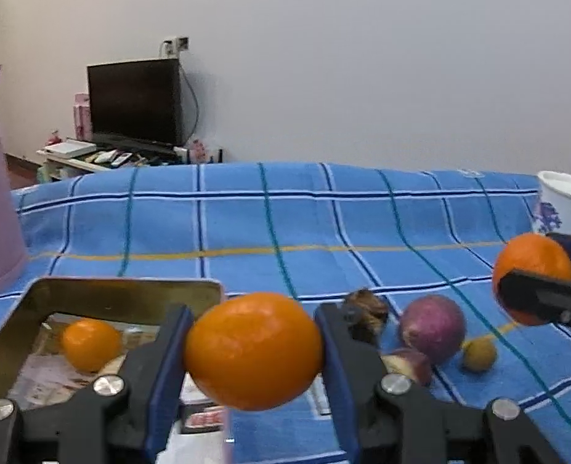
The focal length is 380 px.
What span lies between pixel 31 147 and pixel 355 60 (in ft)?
10.00

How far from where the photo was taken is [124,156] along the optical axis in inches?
73.81

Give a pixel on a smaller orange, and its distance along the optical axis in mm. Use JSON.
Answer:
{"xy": [90, 343], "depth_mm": 212}

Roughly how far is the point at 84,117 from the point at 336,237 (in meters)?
2.32

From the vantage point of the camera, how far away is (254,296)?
106 mm

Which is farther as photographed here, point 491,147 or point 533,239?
point 491,147

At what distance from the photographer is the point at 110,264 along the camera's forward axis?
1.136 feet

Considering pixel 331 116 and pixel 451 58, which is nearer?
pixel 451 58

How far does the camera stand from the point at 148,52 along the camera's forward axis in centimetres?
181.5

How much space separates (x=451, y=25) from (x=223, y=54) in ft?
3.38

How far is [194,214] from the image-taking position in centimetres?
40.0

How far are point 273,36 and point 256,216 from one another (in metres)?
1.33

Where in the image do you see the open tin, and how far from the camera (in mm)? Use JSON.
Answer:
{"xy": [116, 288], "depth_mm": 251}

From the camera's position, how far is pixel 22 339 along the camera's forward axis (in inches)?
8.32

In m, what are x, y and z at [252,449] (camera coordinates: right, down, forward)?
(-0.016, 0.123, 0.186)

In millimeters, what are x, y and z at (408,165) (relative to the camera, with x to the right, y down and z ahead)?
(481, -256, 1399)

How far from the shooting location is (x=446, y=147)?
1300 mm

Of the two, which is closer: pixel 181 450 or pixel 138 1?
pixel 181 450

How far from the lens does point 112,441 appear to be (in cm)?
6.3

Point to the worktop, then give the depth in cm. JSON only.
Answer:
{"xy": [276, 223], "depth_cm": 41.8}
